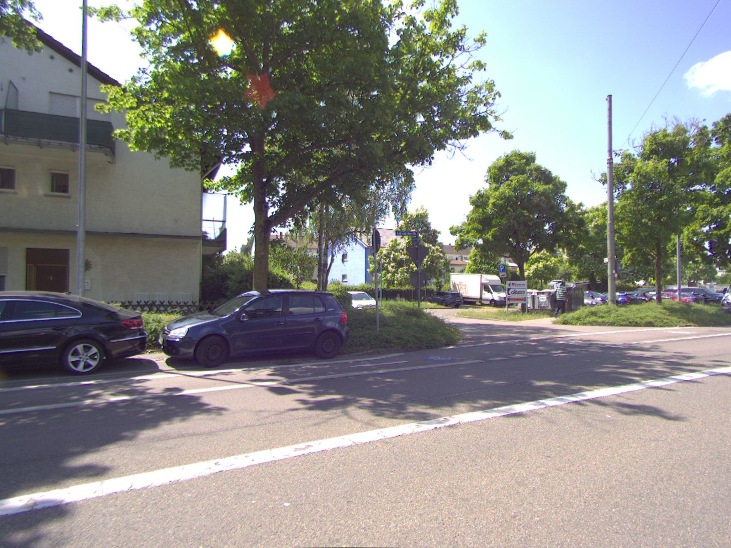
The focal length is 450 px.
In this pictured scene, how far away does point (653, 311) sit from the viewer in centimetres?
2059

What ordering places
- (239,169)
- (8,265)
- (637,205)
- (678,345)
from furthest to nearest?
(637,205), (8,265), (239,169), (678,345)

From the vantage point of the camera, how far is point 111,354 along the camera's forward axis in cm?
813

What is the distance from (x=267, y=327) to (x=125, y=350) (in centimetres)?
269

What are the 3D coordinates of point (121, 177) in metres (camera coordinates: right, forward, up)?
(-9.22, 16.75, 3.49)

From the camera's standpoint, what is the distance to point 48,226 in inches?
616

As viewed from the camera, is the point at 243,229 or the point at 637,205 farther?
the point at 637,205

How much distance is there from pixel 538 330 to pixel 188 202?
13.9m

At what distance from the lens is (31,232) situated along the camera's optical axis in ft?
50.4

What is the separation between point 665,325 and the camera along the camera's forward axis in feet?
58.4

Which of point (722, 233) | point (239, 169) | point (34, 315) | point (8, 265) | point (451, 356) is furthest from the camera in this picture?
point (722, 233)

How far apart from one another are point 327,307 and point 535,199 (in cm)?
1952

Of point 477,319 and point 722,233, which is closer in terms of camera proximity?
point 477,319

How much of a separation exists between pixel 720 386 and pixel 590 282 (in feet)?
213

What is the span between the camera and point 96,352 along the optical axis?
7.95 m

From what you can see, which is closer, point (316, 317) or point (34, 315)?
point (34, 315)

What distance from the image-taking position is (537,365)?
822cm

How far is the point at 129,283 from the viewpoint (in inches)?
661

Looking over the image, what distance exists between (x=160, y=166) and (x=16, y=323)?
37.3 feet

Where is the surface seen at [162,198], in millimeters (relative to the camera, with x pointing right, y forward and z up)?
(-7901, 17291, 2834)

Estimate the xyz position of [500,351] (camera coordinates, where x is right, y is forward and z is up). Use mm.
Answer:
(3047, 10240, -1687)

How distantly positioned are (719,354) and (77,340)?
41.2 ft

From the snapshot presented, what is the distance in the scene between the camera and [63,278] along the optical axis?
15865 mm
